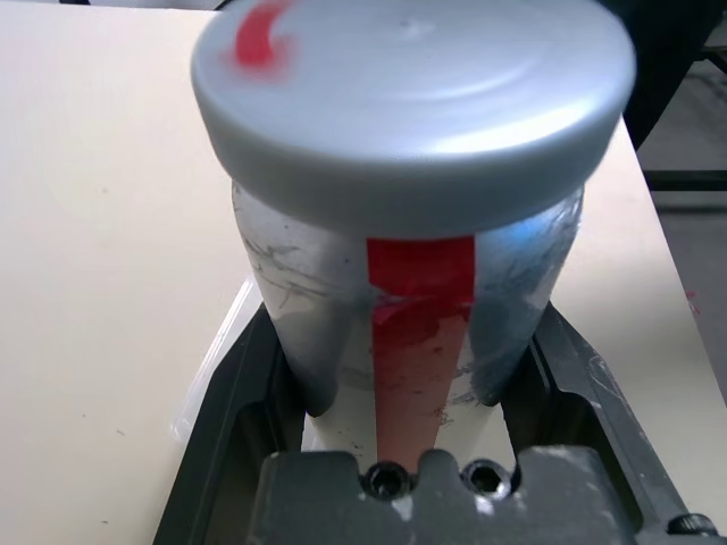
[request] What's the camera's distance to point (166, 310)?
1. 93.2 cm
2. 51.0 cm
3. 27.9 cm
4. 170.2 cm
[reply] 3. 27.9 cm
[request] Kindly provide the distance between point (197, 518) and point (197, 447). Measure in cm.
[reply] 1.2 cm
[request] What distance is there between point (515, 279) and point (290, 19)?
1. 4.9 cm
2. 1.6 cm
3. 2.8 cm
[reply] 1. 4.9 cm
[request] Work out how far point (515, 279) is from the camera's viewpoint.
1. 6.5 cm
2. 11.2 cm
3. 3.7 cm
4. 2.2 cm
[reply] 1. 6.5 cm
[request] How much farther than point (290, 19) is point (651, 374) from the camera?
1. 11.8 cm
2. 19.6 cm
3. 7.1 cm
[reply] 2. 19.6 cm
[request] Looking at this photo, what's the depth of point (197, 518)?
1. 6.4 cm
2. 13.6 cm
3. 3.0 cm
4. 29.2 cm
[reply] 1. 6.4 cm
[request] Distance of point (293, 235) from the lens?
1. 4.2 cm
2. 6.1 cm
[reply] 2. 6.1 cm
